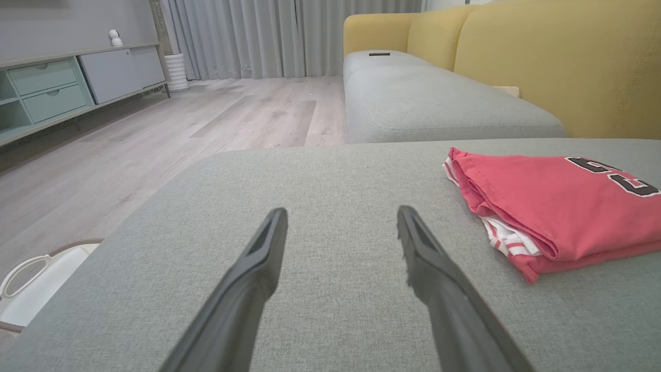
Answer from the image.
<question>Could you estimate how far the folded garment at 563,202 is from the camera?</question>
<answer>about 0.255 meters</answer>
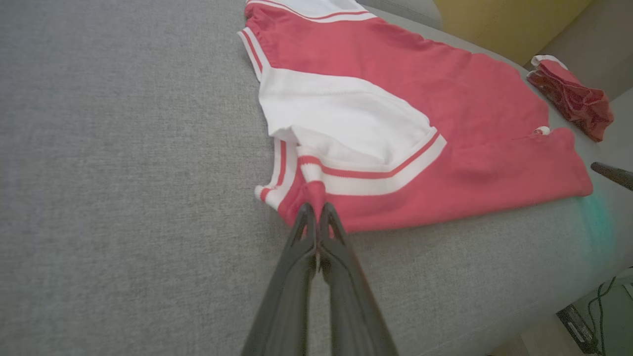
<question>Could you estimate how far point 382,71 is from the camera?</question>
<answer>about 0.242 meters</answer>
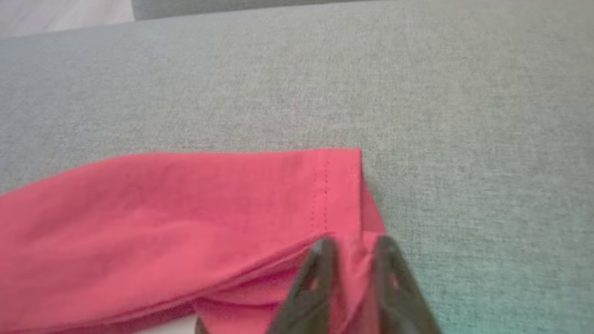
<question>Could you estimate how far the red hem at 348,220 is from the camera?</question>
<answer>about 0.113 meters</answer>
